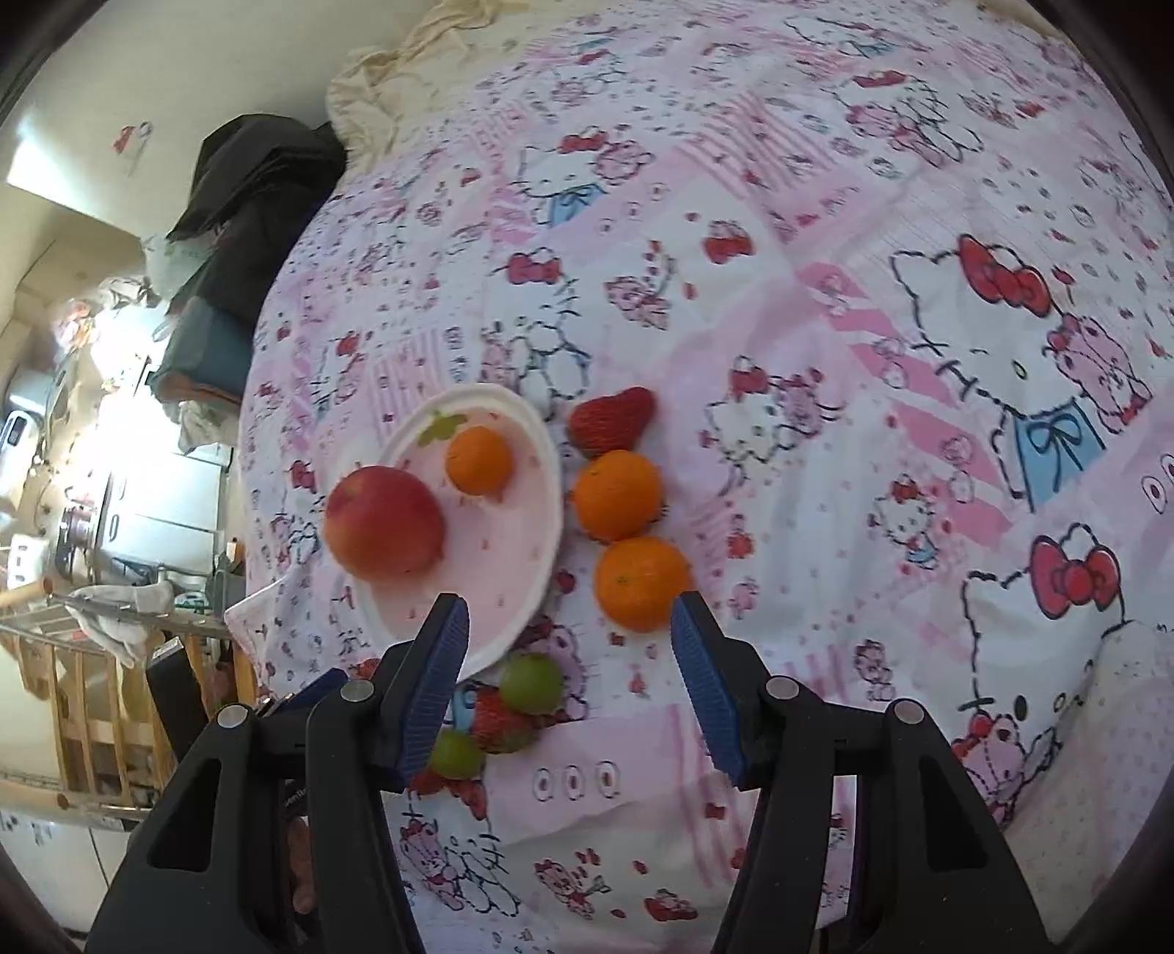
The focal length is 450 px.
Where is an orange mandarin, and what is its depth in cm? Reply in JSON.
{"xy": [642, 581], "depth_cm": 18.5}
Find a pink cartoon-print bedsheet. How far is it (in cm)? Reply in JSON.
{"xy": [843, 366], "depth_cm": 17.3}
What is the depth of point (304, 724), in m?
0.065
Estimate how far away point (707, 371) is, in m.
0.215
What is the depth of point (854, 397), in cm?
16.7
